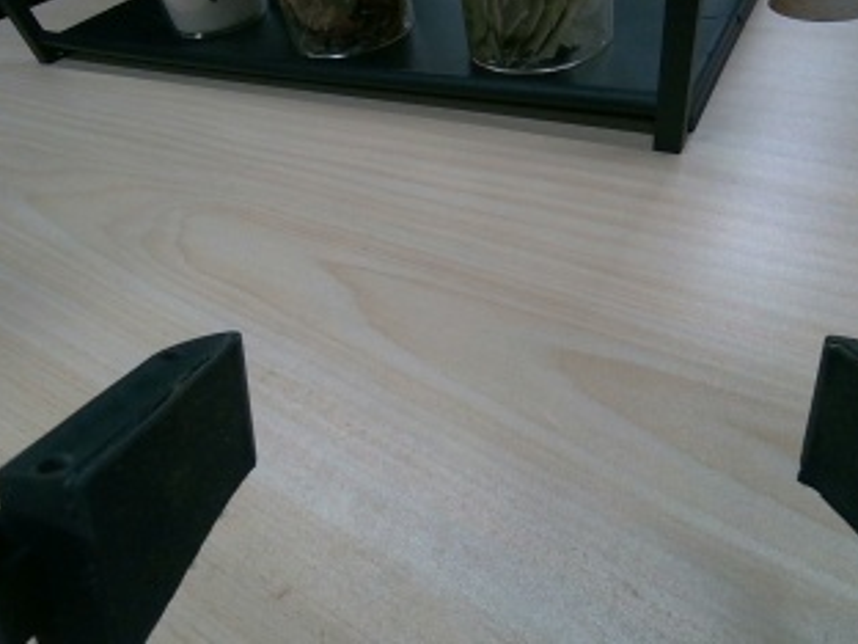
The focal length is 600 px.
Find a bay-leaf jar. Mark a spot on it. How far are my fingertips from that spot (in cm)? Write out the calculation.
Where the fingertips would meet: at (516, 360), depth ≈ 11.2 cm
Bay-leaf jar: at (347, 17), depth ≈ 28.2 cm
Ahead = object depth − fingertip depth = 28.2 − 11.2 = 17.0 cm
Right of the fingertips ≈ -6.6 cm
Down from the fingertips ≈ -15.0 cm
Total distance = √(ahead² + right² + down²) = √(17.0² + (-6.6)² + (-15.0)²) = 23.6 cm
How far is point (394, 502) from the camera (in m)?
0.14
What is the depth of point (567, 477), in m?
0.14
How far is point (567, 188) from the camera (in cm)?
21.0
